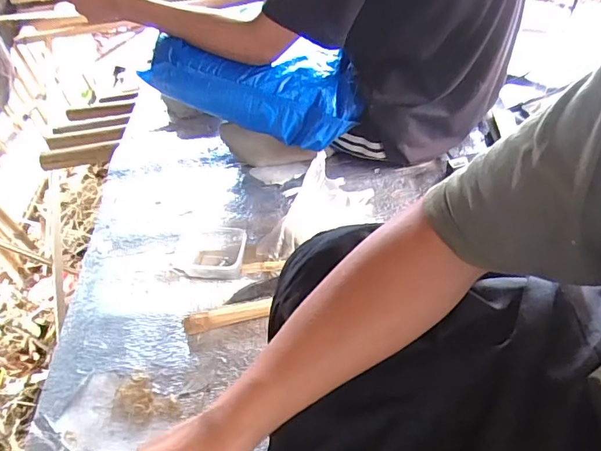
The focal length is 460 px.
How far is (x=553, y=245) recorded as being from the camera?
0.292 m

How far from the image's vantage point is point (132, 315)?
2.275 ft

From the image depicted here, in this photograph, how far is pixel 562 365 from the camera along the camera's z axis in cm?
33.2

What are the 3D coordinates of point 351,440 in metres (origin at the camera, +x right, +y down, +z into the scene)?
(0.041, 0.171, 0.368)

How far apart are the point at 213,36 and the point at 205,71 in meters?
0.069

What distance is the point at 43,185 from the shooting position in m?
1.692

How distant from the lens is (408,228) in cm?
35.0

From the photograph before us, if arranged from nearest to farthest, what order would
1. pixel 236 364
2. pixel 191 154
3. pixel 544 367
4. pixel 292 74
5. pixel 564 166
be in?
pixel 564 166 → pixel 544 367 → pixel 236 364 → pixel 292 74 → pixel 191 154

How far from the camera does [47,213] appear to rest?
170.0cm

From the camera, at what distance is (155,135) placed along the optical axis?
3.461ft

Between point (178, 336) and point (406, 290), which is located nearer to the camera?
point (406, 290)

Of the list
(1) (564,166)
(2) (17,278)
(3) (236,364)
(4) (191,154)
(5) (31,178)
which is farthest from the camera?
(5) (31,178)

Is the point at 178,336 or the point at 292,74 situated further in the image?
the point at 292,74

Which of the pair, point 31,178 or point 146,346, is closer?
point 146,346

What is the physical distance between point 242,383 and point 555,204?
9.72 inches

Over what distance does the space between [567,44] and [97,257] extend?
151.7 cm

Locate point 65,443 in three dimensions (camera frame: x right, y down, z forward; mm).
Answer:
(-286, 265, 561)

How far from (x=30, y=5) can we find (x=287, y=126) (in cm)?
138.4

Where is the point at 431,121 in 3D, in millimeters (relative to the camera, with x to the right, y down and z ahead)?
(225, -178, 792)

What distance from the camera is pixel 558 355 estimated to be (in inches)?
13.39

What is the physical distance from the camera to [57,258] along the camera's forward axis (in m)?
1.293

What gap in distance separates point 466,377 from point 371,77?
1.816ft

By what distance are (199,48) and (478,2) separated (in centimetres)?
44.9
